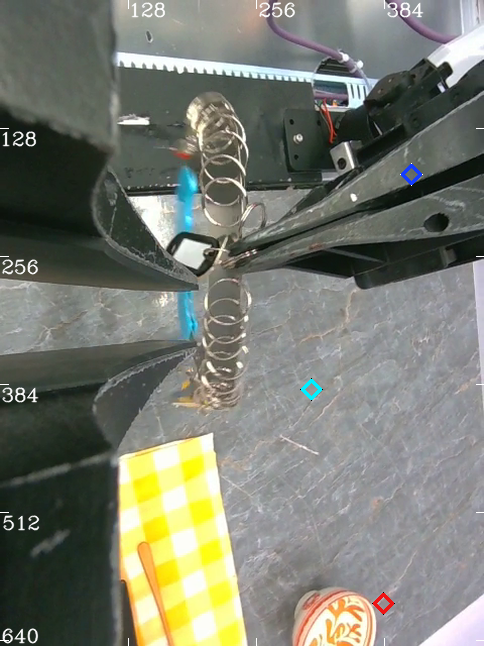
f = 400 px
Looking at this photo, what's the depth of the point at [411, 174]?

about 15.2 cm

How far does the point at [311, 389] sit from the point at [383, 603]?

about 35.8 cm

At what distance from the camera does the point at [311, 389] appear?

about 49.5 cm

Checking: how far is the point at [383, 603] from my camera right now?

about 57.2 cm

